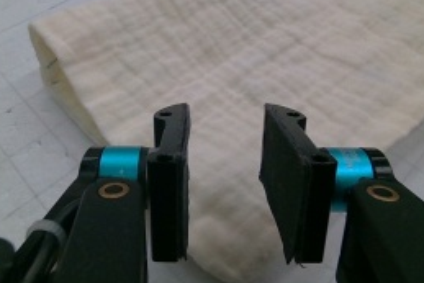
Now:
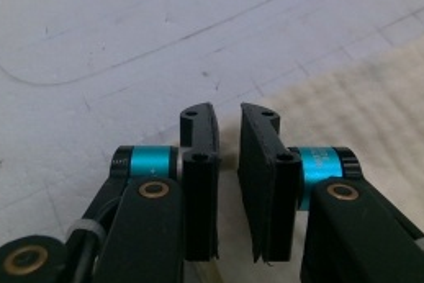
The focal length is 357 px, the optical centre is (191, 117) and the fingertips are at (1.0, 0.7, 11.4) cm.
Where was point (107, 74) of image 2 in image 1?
out of view
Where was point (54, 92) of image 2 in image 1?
out of view
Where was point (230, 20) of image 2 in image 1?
out of view
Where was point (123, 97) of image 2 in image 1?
[12, 44]
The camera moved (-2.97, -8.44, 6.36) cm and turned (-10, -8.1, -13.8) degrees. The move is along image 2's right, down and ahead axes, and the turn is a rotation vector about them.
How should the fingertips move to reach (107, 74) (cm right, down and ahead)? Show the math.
Same point in image 1: out of view, so can't triangulate
Estimated depth ~ 13.0 cm
Right of the camera = (x - centre x) * depth / focal length = (107 - 191) * 13.0 / 357 = -3.1 cm
Down from the camera = (y - centre y) * depth / focal length = (74 - 117) * 13.0 / 357 = -1.6 cm
From the fingertips = (right, down, depth) - fingertips = (-3.1, -1.6, 13.0) - (1.0, 0.7, 11.4) = (-4.1, -2.3, 1.6) cm
Between the fingers? no
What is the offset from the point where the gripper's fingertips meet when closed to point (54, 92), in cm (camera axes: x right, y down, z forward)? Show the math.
Same point in image 1: out of view, so can't triangulate
Estimated depth ~ 12.6 cm
Right of the camera = (x - centre x) * depth / focal length = (54 - 191) * 12.6 / 357 = -4.8 cm
Down from the camera = (y - centre y) * depth / focal length = (92 - 117) * 12.6 / 357 = -0.9 cm
From the fingertips = (right, down, depth) - fingertips = (-4.8, -0.9, 12.6) - (1.0, 0.7, 11.4) = (-5.8, -1.6, 1.2) cm
Between the fingers? no
